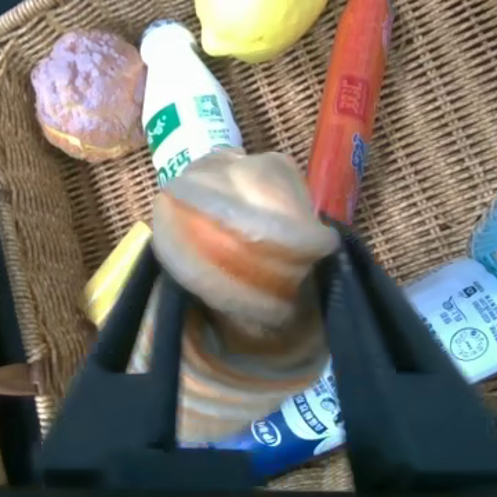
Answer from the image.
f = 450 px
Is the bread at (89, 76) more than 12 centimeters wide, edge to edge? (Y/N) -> N
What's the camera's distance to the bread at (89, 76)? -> 24.7 centimeters, roughly.
